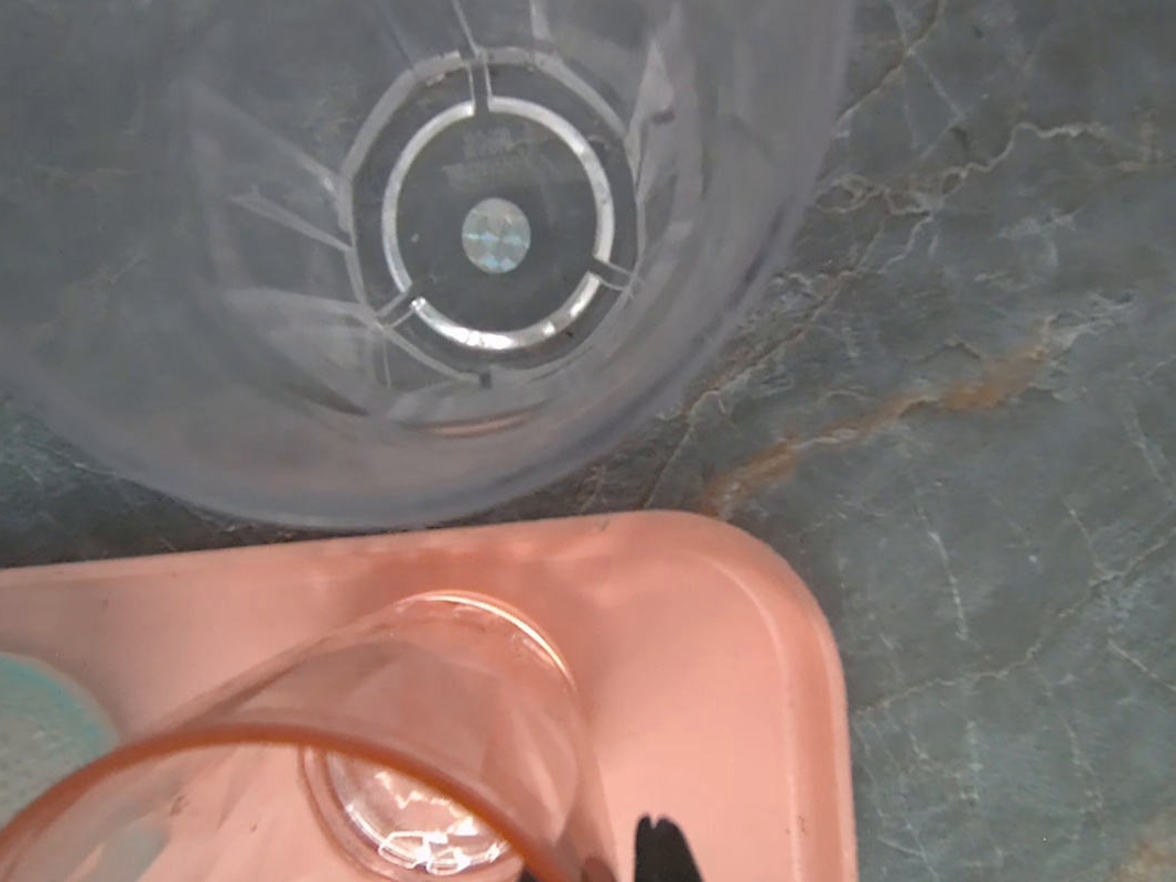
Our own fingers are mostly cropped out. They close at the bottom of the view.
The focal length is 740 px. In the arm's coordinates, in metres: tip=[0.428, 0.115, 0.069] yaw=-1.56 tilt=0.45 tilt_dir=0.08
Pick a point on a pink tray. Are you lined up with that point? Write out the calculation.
Pink tray: at (682, 622)
Spot straight below the gripper: (605, 698)
Gap right in the image ≈ 0.015 m
Gap up in the image ≈ 0.014 m
Image right, in the arm's axes = (cos(yaw), sin(yaw)) = (cos(-1.56), sin(-1.56)) = (0.011, -1.000)
Image up, in the arm's axes = (-sin(yaw), cos(yaw)) = (1.000, 0.011)
Move = gap right × image right + gap up × image up = 0.015 × (0.011, -1.000) + 0.014 × (1.000, 0.011) = (0.014, -0.015) m
Target = tip + move = (0.428, 0.115) + (0.014, -0.015) = (0.442, 0.100) m
Distance to move = √(0.014² + (-0.015)²) = 0.021 m
Lined up (within 0.02 m)? 0.021 ≥ 0.02, so no
